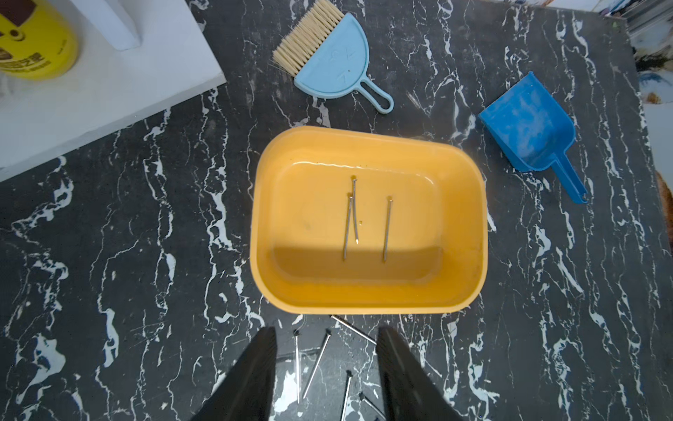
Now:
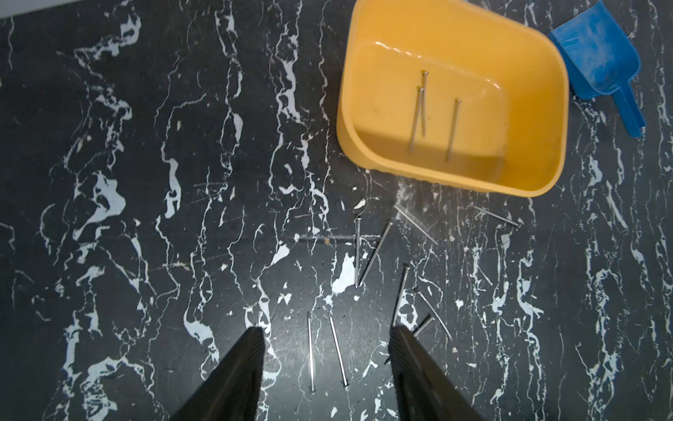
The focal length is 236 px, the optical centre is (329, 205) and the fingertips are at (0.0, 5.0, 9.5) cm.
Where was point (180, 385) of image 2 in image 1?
out of view
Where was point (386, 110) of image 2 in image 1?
[316, 223]
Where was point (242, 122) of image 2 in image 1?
[174, 261]
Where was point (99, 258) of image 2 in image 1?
[42, 417]
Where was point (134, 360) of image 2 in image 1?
out of view
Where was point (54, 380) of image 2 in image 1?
out of view
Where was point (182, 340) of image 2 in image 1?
out of view
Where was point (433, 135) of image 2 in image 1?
[366, 239]
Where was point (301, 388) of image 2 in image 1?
out of view
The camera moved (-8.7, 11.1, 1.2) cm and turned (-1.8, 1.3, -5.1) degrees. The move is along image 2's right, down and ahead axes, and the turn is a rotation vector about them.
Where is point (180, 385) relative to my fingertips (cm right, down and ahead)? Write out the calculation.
Same point in image 1: out of view, so can't triangulate
Depth by eye ≈ 21.6 cm
Right of the camera ≈ -13.6 cm
Down from the camera ≈ 15.4 cm
From the fingertips = (right, down, depth) - fingertips = (-13.6, 15.4, 21.6) - (0.0, 5.0, 9.5) = (-13.6, 10.4, 12.1) cm
If I closed now, would that point be between the fingertips? no
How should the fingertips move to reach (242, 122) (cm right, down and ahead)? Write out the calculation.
Same point in image 1: (174, 261)
Lens distortion: small, but non-square pixels can throw off triangulation
Depth by eye ≈ 23.8 cm
Right of the camera ≈ -8.8 cm
Down from the camera ≈ -7.8 cm
From the fingertips = (right, down, depth) - fingertips = (-8.8, -7.8, 23.8) - (0.0, 5.0, 9.5) = (-8.8, -12.8, 14.3) cm
If I closed now, would that point be between the fingertips? no
